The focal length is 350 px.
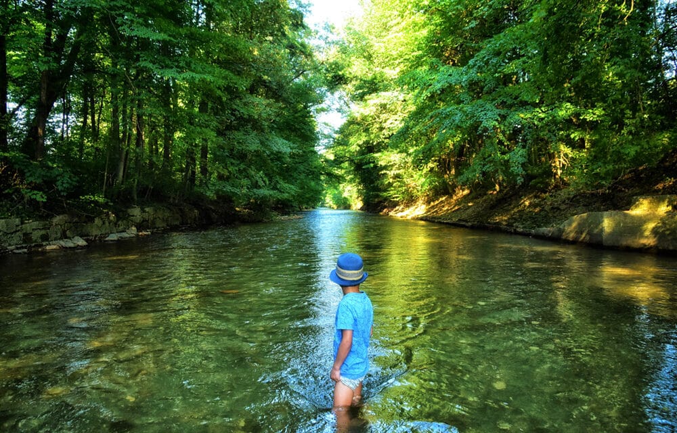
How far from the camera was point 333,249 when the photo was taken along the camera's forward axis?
34.3 feet

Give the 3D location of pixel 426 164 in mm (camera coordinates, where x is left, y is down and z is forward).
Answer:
(-5237, -3134, 21203)

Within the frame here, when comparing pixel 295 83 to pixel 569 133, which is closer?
pixel 569 133

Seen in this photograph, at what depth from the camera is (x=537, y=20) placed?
332 inches

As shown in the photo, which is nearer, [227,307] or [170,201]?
[227,307]

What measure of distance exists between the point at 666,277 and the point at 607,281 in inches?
43.4

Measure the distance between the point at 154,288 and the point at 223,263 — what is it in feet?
7.46

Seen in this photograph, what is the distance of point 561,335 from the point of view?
382 cm

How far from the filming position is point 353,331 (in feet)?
8.15

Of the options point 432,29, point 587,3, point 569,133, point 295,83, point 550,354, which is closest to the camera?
point 550,354

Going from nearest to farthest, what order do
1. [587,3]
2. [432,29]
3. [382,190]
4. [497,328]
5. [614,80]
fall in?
1. [497,328]
2. [587,3]
3. [614,80]
4. [432,29]
5. [382,190]

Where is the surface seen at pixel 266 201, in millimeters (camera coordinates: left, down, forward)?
(4621, -933, 22750)

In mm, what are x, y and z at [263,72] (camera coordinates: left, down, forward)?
(3974, -7643, 18859)

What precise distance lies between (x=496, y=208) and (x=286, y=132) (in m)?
14.5

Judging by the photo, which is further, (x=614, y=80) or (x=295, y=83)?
(x=295, y=83)

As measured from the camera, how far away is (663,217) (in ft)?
27.4

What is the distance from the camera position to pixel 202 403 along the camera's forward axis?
2.65m

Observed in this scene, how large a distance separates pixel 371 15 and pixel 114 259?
27.0 metres

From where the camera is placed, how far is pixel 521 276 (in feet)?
21.5

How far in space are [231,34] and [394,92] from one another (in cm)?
902

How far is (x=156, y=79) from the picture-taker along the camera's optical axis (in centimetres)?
1353

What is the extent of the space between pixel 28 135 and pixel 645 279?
16156mm

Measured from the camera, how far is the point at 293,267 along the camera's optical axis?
7812 millimetres
